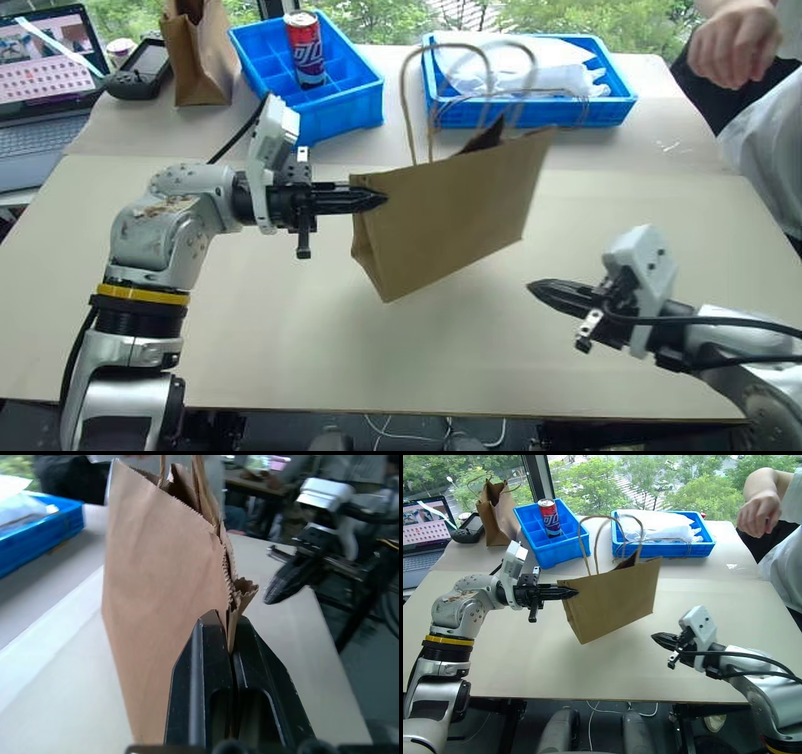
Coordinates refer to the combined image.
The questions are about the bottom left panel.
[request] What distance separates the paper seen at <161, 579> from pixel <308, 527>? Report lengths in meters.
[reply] Around 0.214 meters.
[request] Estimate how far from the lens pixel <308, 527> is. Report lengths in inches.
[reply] Around 11.0 inches.
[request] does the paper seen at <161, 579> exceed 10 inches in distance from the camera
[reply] Nope.
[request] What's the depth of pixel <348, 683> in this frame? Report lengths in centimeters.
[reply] Around 28.3 centimeters.
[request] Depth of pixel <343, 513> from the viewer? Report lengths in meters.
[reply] Around 0.256 meters.
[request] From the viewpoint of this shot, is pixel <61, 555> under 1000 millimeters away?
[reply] Yep.
